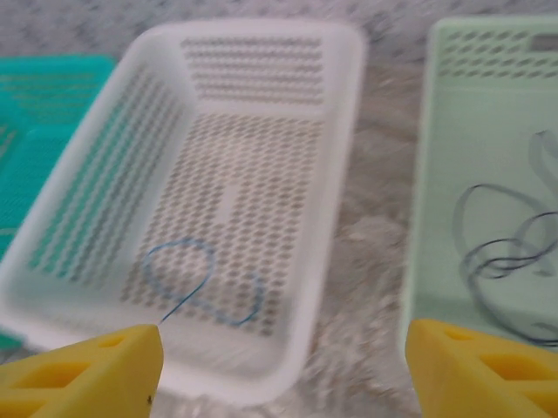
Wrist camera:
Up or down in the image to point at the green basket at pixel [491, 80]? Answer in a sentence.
Camera frame says up.
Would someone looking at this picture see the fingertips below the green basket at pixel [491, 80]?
Yes.
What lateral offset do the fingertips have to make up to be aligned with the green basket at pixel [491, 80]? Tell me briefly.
Looks like 235mm right.
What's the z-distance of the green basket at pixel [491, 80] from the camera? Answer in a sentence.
I'd estimate 376mm.
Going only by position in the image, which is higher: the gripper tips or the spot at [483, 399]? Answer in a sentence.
In the image, the gripper tips appear higher than the spot at [483, 399].
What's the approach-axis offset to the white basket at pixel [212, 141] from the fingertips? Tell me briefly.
358mm from the fingertips.
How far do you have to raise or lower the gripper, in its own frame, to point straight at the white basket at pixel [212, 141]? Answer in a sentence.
It's 34mm down in the gripper's frame.
